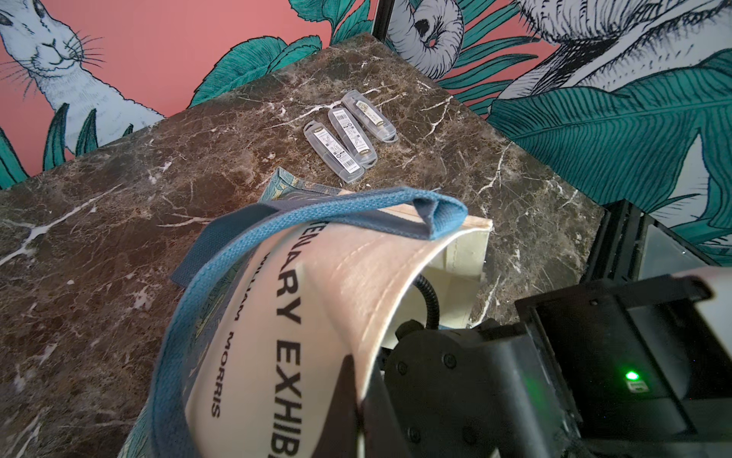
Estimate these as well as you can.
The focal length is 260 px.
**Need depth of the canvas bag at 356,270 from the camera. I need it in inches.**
4.0 in

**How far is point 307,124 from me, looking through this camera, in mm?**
504 mm

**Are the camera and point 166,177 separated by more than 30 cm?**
Yes

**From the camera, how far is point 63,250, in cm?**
32.6 cm

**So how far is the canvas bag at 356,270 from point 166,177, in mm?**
428 mm

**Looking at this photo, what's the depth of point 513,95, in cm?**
62.9 cm

